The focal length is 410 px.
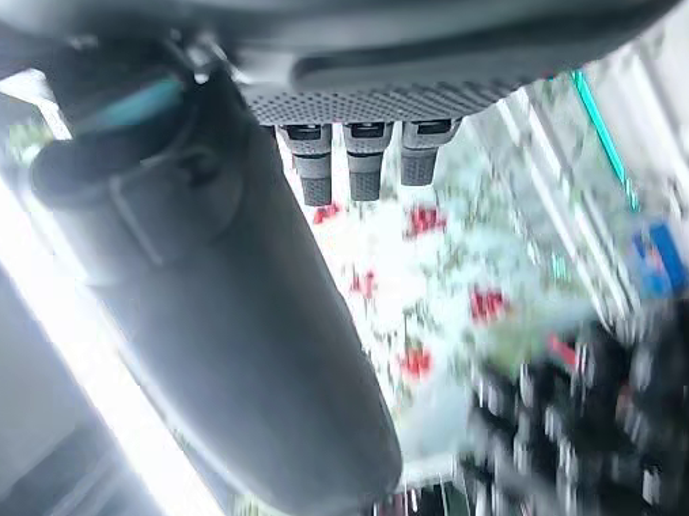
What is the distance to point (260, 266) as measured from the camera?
0.233 feet

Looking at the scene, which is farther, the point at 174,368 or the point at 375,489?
the point at 375,489

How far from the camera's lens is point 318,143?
14.0 centimetres

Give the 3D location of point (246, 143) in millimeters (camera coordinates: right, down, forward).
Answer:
(-16, -19, 65)

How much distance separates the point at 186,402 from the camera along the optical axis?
0.078m

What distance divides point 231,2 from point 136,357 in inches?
2.38

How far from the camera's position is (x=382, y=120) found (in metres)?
0.089

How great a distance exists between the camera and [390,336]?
1.228 m

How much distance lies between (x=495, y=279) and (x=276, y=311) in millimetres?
1176

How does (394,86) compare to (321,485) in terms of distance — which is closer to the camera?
(394,86)

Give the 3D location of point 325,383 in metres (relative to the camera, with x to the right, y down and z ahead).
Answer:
(-0.004, 0.026, 0.087)

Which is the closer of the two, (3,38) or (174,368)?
(3,38)

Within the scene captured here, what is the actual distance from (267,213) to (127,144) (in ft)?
0.078

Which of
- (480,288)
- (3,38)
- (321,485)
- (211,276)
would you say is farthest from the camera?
(480,288)

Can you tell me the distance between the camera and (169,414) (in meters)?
0.081

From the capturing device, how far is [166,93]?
0.054 metres

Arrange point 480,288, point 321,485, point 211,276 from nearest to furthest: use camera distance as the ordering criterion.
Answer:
point 211,276 < point 321,485 < point 480,288

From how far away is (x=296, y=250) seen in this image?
0.252 ft

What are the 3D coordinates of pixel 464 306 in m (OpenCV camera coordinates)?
(0.335, 0.132, 1.193)

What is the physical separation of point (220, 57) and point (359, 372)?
0.071m

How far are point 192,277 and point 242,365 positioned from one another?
0.069ft

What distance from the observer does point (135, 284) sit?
0.213 feet

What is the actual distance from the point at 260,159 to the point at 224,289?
0.023m
